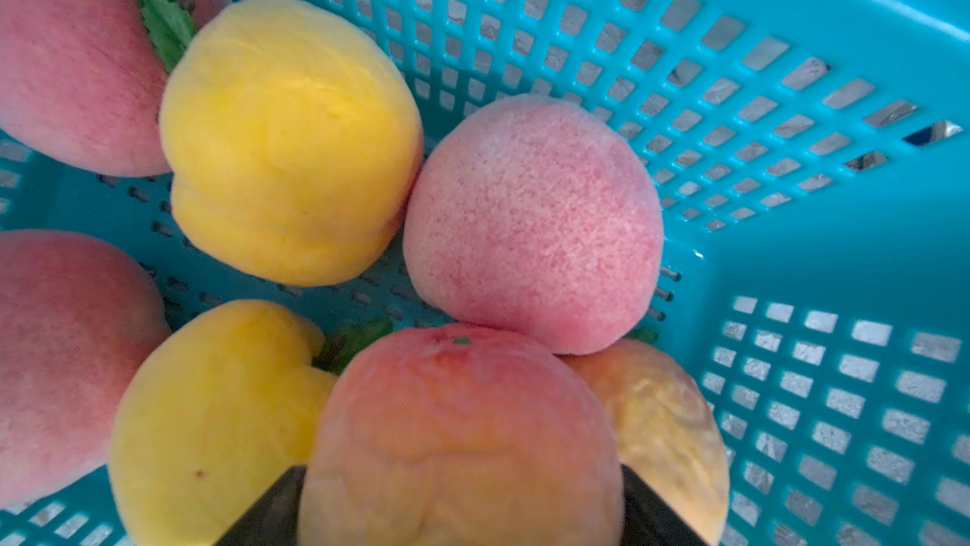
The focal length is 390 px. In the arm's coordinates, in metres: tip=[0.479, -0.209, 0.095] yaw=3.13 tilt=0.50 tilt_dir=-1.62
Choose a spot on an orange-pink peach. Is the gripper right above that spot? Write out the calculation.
Orange-pink peach: at (459, 481)
Where the gripper would land: (461, 489)
Error right in the picture ~ -0.001 m
Error up in the picture ~ 0.016 m
Picture right, in the arm's axes = (cos(yaw), sin(yaw)) = (cos(3.13), sin(3.13)) = (-1.000, 0.012)
Picture up, in the arm's axes = (-sin(yaw), cos(yaw)) = (-0.012, -1.000)
Move = error right * picture right + error up * picture up = -0.001 * (-1.000, 0.012) + 0.016 * (-0.012, -1.000) = (0.001, -0.016) m
Target = tip + move = (0.479, -0.209) + (0.001, -0.016) = (0.480, -0.225) m
Length of the move = sqrt(0.001**2 + (-0.016)**2) = 0.016 m
Lined up (within 0.02 m)? 0.016 < 0.02, so yes
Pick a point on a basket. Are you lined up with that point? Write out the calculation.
Basket: at (880, 239)
Where the gripper would land: (461, 489)
Error right in the picture ~ 0.121 m
Error up in the picture ~ 0.058 m
Picture right, in the arm's axes = (cos(yaw), sin(yaw)) = (cos(3.13), sin(3.13)) = (-1.000, 0.012)
Picture up, in the arm's axes = (-sin(yaw), cos(yaw)) = (-0.012, -1.000)
Move = error right * picture right + error up * picture up = 0.121 * (-1.000, 0.012) + 0.058 * (-0.012, -1.000) = (-0.122, -0.057) m
Target = tip + move = (0.479, -0.209) + (-0.122, -0.057) = (0.357, -0.266) m
Length of the move = sqrt((-0.122)**2 + (-0.057)**2) = 0.135 m
Lined up (within 0.02 m)? 0.135 >= 0.02, so no
